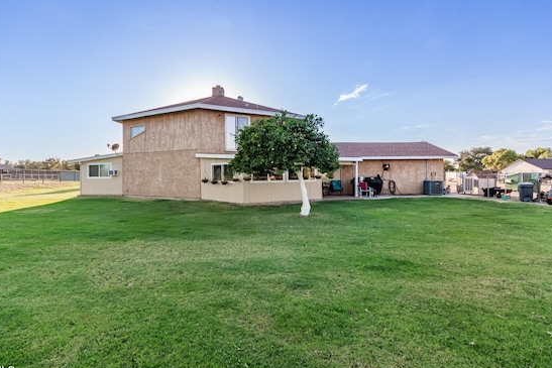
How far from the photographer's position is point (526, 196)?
1528cm

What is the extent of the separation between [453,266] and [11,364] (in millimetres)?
5687

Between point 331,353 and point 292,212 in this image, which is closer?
point 331,353

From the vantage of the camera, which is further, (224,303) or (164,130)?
(164,130)

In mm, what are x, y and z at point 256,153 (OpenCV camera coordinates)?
(-705, -1099, 9966)

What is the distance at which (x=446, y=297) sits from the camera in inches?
142

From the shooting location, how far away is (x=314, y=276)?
4254 millimetres

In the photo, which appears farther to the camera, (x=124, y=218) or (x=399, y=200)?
(x=399, y=200)

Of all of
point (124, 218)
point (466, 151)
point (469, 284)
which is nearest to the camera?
point (469, 284)

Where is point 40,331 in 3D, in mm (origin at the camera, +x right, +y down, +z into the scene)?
(-2247, 1401, 2644)

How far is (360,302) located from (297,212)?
7.62m

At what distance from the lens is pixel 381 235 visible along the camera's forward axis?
23.2 feet

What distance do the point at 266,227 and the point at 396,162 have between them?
1404cm

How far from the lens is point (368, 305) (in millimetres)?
3321

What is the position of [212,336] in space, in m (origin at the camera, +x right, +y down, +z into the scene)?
(-0.60, 1.43, 2.66)

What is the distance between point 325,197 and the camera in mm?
17063

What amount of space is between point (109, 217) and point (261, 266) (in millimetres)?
7371

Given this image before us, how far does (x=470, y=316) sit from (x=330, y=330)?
162 centimetres

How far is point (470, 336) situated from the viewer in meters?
2.77

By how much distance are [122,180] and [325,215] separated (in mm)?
12774

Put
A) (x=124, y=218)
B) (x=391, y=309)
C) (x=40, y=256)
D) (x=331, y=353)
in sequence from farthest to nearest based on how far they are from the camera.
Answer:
(x=124, y=218) > (x=40, y=256) > (x=391, y=309) > (x=331, y=353)

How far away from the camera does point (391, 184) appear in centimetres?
1899

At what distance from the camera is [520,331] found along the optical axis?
2872 millimetres
